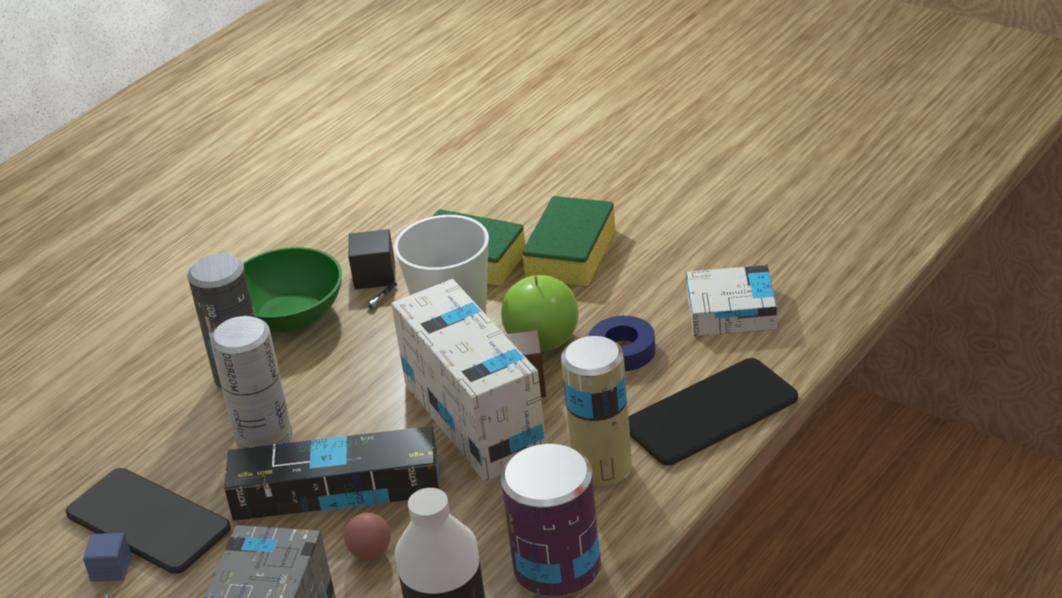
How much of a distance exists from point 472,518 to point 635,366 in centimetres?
24.3

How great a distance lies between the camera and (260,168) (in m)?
2.067

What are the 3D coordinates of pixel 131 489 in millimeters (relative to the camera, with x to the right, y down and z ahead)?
(-362, 173, 1623)

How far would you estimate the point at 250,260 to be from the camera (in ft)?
6.039

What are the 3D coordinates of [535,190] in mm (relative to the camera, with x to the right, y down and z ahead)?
(5, -119, 1974)

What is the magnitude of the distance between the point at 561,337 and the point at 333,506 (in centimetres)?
28.2

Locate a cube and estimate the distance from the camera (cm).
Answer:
(372, 259), 183.3 cm

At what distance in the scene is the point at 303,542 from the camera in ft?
4.742

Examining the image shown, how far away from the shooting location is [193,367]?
1.774 meters

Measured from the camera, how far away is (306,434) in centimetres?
167.5

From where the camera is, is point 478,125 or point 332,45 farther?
point 332,45

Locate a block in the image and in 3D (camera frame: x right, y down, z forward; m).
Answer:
[107,557], at (-0.361, 0.220, 1.524)

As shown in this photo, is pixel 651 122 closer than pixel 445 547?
No

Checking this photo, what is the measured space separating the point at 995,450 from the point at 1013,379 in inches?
4.60

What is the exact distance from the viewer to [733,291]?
5.729 ft

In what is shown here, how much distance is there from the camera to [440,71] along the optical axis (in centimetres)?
221.0

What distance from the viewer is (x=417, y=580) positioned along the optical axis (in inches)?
53.38

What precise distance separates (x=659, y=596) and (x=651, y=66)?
2.291 ft

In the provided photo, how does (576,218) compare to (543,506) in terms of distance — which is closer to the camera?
(543,506)
